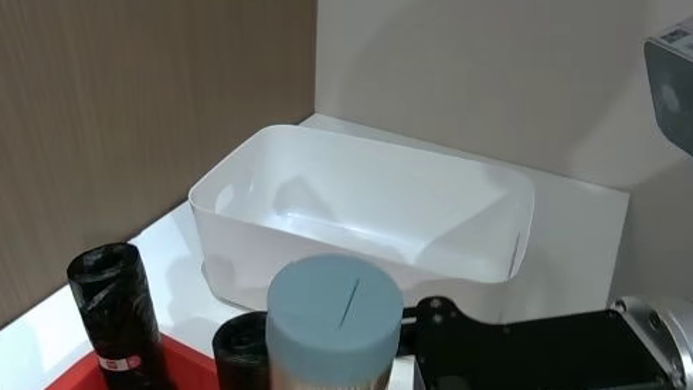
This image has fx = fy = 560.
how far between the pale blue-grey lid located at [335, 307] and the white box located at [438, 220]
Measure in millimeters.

452 mm

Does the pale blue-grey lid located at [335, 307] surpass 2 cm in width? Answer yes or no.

Yes

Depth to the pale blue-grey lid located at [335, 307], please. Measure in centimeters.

19.6 cm

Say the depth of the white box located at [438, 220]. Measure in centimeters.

62.4 cm

